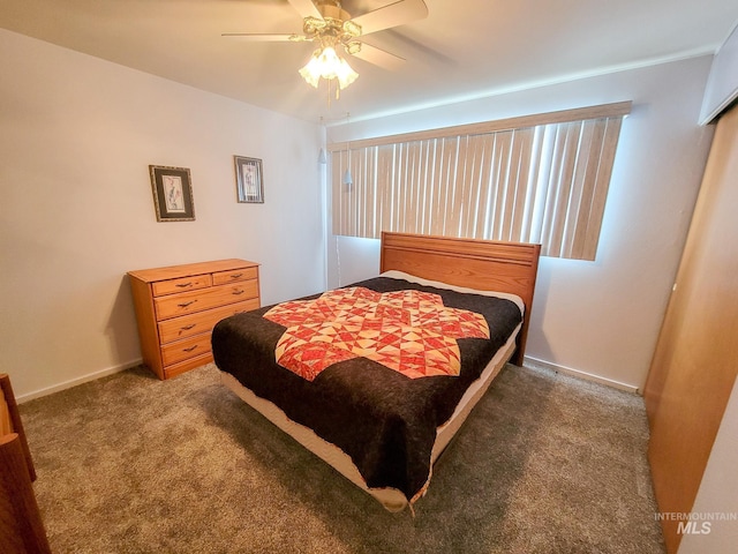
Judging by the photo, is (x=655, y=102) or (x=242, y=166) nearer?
(x=655, y=102)

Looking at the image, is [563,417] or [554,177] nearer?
[563,417]

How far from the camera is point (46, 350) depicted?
2.20 meters

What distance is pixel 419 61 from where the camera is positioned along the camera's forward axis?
84.5 inches

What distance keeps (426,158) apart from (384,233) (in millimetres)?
955

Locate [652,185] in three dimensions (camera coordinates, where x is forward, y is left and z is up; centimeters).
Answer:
(215, -212, 69)

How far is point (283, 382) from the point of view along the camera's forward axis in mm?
1543

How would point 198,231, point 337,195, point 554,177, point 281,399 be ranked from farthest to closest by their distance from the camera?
point 337,195, point 198,231, point 554,177, point 281,399

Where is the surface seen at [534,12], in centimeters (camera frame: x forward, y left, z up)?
(155, -90, 143)

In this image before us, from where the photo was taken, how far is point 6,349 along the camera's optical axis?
204 centimetres

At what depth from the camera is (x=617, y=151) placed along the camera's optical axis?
224cm

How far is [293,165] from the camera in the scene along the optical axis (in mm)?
3689

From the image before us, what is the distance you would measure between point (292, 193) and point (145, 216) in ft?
5.40

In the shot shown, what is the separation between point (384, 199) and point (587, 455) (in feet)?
9.76

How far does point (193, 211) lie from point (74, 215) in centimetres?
84

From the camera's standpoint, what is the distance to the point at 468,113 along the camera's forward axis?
2.88m

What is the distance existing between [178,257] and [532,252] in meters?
3.32

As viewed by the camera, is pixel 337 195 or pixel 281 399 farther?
pixel 337 195

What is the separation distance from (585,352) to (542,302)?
21.2 inches

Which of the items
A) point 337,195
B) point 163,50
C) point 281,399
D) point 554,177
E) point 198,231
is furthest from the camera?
point 337,195

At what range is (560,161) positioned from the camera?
242 cm

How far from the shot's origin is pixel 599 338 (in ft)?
8.14

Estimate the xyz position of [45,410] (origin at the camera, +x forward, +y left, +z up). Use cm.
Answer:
(206, 232, -95)
